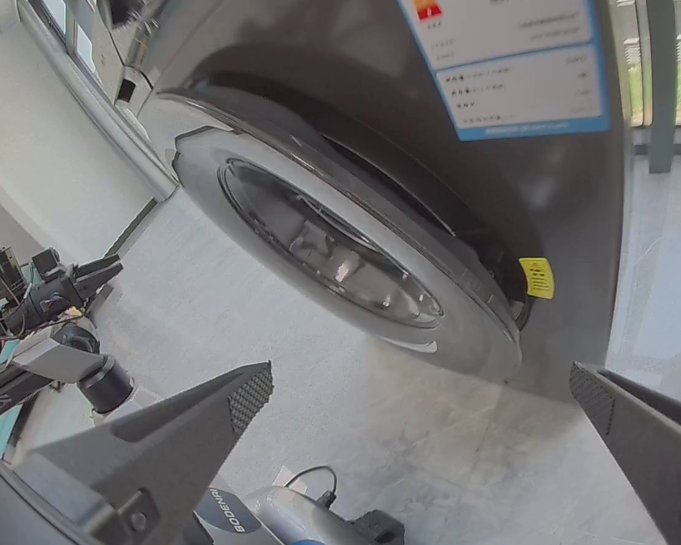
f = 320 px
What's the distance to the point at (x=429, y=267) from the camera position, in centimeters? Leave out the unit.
16.2
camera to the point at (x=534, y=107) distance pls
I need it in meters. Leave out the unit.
0.093
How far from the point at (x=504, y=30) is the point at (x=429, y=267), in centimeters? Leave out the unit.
11.5
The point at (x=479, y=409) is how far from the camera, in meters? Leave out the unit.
0.592
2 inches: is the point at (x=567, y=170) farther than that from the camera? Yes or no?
yes
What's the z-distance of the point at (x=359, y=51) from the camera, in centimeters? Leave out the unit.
11.7
